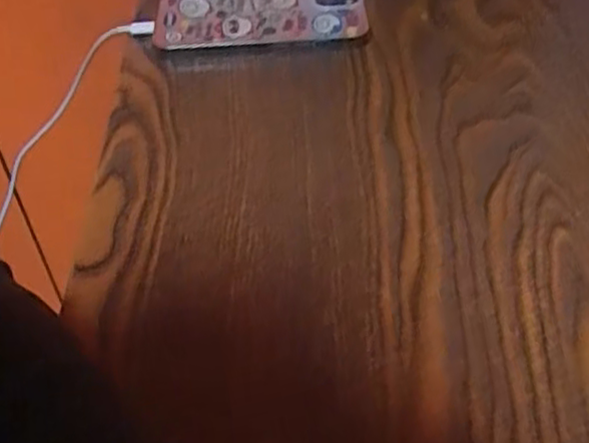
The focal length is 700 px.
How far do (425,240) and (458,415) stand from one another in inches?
3.55

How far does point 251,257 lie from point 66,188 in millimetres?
484

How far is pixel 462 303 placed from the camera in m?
0.315

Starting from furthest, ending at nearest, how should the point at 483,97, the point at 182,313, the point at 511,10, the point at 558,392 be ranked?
1. the point at 511,10
2. the point at 483,97
3. the point at 182,313
4. the point at 558,392

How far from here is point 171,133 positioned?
1.285 ft

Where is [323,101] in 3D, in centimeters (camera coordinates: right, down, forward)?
(1.6, -6.8, 40.6)

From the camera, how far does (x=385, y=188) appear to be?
362 millimetres

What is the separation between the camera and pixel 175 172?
37.2cm

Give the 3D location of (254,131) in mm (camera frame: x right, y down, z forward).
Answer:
(-22, -50, 392)

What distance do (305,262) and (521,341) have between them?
0.100 meters

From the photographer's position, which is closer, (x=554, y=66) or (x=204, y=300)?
(x=204, y=300)

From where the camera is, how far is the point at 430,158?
375 mm

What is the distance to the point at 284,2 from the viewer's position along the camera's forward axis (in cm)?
45.6

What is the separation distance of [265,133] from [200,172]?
46 millimetres

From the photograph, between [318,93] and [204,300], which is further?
[318,93]

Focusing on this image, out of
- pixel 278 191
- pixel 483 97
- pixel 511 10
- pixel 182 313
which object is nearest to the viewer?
pixel 182 313

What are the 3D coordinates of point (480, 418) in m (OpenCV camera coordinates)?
(0.073, 0.077, 0.278)

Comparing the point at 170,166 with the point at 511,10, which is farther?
the point at 511,10

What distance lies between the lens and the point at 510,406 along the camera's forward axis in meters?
0.282

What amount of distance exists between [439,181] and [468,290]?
0.219 feet

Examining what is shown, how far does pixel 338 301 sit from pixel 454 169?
103mm

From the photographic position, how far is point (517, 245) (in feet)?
1.104

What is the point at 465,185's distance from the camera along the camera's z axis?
359 mm
